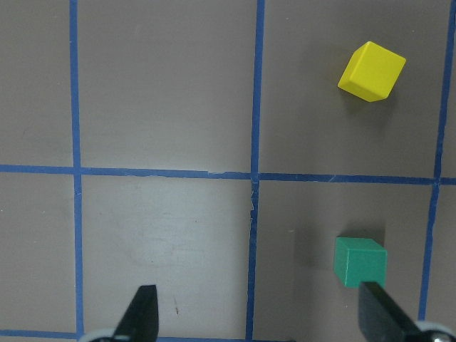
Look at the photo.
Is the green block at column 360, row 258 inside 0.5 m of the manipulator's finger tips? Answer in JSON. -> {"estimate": true}
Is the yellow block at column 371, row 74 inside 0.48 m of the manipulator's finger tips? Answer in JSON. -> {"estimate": true}
